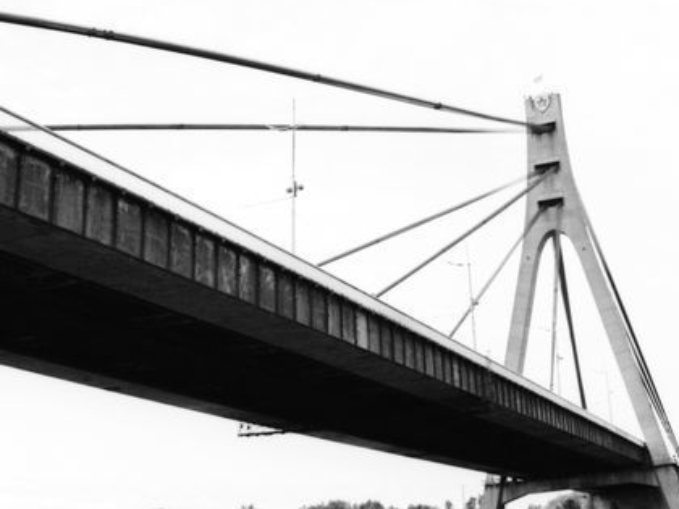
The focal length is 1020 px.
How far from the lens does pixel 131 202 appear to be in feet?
82.0

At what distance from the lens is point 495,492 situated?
245 ft

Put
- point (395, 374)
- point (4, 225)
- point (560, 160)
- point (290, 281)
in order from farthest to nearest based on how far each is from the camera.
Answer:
point (560, 160) > point (395, 374) > point (290, 281) > point (4, 225)

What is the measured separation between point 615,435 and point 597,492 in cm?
1373

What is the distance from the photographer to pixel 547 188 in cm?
6596

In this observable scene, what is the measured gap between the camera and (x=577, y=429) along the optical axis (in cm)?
5679

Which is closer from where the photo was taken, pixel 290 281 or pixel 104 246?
pixel 104 246

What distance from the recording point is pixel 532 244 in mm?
65337

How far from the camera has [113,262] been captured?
2472 cm

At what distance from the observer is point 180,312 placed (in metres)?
28.5

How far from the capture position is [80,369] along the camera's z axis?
34.0 meters

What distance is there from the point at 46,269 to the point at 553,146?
47.3m

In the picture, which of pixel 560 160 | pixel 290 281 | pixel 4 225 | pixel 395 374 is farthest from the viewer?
pixel 560 160

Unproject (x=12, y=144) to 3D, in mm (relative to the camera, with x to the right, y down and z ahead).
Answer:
(-7216, -2411, 21981)

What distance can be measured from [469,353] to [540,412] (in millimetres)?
10732

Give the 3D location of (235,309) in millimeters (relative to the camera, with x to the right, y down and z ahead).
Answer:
(-2974, 1573, 28546)

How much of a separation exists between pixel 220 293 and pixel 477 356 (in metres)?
18.5

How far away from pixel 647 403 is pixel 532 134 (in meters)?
19.0

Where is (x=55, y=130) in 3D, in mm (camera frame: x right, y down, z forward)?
(-6806, -2968, 24001)

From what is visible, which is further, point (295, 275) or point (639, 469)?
point (639, 469)

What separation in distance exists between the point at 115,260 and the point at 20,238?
2.56 metres

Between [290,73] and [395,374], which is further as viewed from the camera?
[395,374]

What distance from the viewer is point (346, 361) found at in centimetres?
3491
